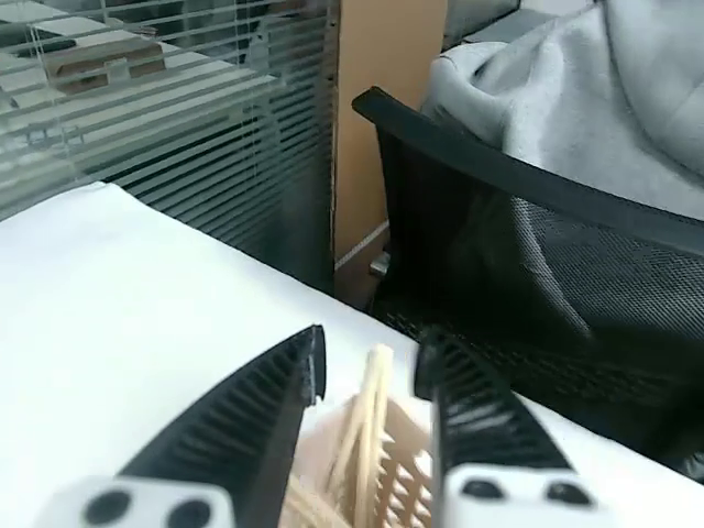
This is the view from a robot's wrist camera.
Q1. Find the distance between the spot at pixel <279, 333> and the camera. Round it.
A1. Approximately 48 centimeters.

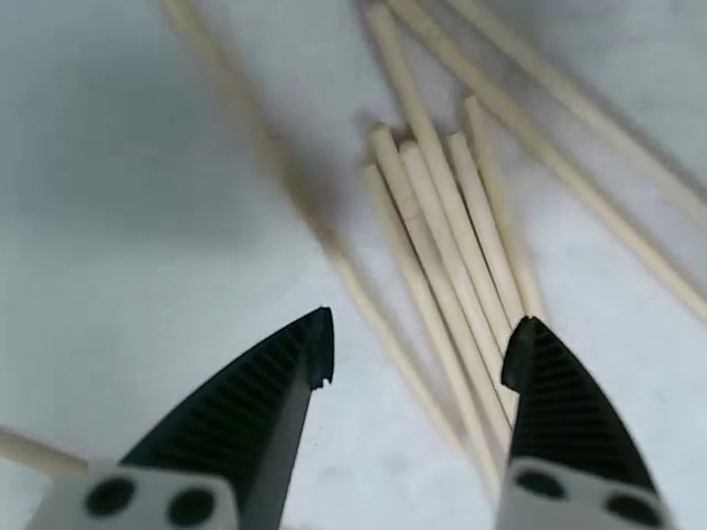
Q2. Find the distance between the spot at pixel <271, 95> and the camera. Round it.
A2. Approximately 13 centimeters.

